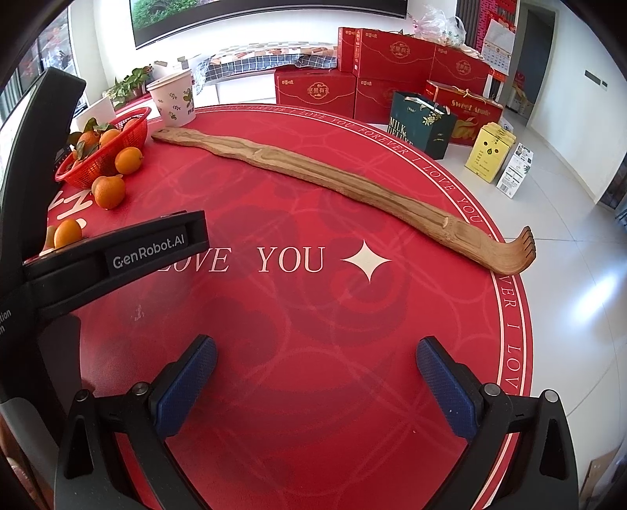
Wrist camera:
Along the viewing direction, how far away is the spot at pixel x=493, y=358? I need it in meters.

0.106 m

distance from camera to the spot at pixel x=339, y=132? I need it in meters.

0.236 m

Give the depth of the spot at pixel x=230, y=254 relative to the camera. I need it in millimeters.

145 mm

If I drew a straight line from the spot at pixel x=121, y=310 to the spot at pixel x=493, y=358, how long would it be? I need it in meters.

0.235 m

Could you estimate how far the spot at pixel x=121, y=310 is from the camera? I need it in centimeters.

12.1 cm

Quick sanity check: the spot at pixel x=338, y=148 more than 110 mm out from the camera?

yes

